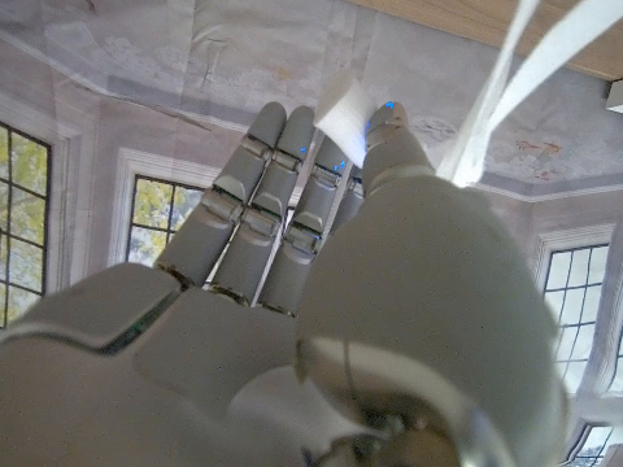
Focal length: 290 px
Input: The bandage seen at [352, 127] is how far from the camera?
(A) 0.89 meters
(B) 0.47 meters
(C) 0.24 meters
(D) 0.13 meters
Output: (D)
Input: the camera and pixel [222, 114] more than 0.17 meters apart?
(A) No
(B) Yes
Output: (B)
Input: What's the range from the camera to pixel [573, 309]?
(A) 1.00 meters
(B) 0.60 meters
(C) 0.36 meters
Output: (B)
